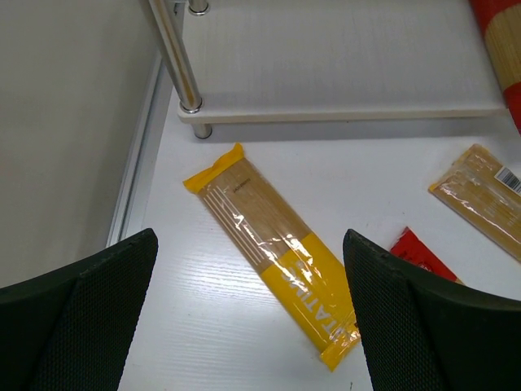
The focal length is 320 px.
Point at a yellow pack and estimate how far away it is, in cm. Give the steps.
Position in the image: (290, 258)
Edge pixels: (215, 163), (355, 342)
Size in pixels = √((355 - 215)² + (342 - 163)²) = 227 px
Actual size ≈ 26.7 cm
Distance = focal length × actual size / size in pixels = 320 × 26.7 / 227 = 37.6 cm
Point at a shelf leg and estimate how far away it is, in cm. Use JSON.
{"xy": [158, 12], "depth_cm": 26.0}
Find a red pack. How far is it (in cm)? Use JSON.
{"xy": [408, 248], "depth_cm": 37.7}
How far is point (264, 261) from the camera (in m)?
0.376
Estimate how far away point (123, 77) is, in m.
0.456
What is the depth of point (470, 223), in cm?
40.3
